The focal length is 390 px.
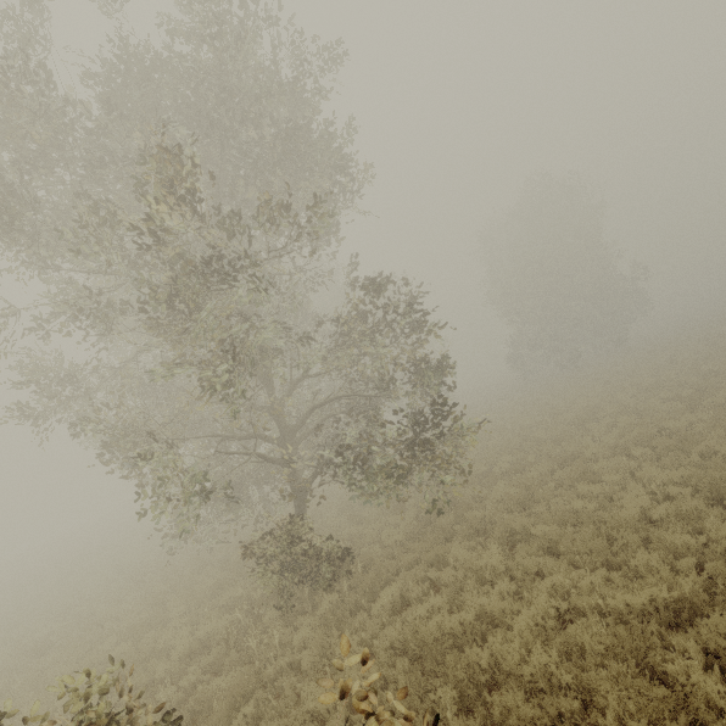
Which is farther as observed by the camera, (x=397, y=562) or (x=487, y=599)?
(x=397, y=562)

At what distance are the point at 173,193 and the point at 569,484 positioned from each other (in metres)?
12.5

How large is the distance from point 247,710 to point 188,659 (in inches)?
134

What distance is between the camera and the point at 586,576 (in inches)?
282

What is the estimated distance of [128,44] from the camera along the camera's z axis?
10.2m

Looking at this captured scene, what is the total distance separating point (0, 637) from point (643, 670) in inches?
944

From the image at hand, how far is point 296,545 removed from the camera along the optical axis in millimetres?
10404

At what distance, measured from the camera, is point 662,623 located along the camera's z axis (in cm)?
594

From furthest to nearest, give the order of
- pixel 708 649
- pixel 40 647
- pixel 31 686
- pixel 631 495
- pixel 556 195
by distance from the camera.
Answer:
1. pixel 556 195
2. pixel 40 647
3. pixel 31 686
4. pixel 631 495
5. pixel 708 649

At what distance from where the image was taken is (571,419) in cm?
1846

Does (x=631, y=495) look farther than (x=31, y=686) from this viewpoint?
No

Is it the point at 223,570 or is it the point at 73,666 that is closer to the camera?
the point at 73,666

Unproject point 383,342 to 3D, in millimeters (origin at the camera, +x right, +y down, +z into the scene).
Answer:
(607, -593, 11736)

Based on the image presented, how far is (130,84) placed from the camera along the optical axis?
450 inches

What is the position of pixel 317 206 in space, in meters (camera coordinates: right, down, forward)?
(-0.97, -3.30, 8.30)

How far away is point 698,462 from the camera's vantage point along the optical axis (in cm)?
1014

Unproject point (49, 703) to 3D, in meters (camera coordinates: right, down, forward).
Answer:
(-7.85, 8.53, 9.65)

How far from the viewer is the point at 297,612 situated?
10.4 m

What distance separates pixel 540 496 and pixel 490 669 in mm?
5999

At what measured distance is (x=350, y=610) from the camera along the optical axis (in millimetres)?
9187

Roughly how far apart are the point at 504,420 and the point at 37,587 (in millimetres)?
30965

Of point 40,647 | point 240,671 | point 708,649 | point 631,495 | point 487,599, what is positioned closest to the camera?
point 708,649
